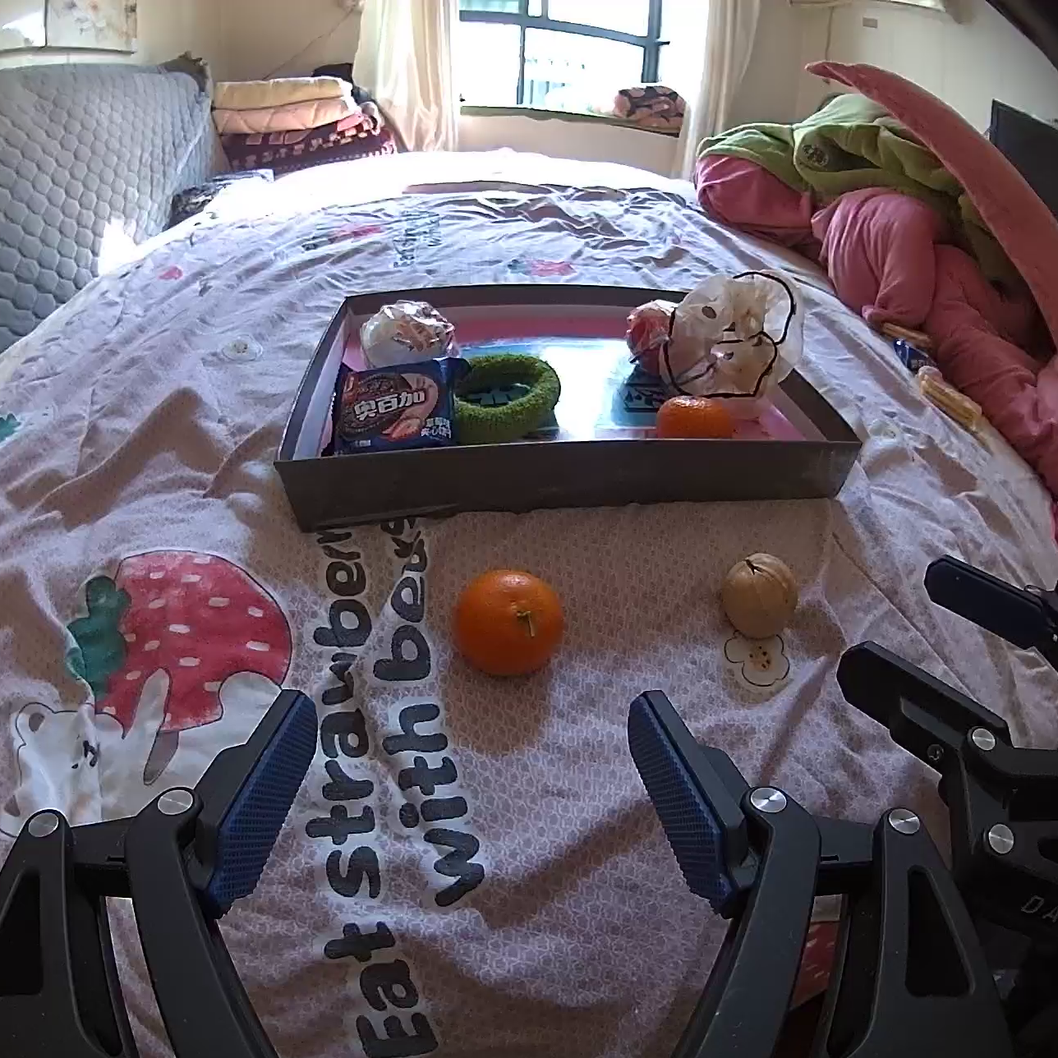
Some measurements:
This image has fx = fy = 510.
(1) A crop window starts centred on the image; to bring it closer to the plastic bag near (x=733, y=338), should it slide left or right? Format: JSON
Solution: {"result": "right"}
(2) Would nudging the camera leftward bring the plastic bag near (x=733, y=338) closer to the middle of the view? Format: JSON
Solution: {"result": "no"}
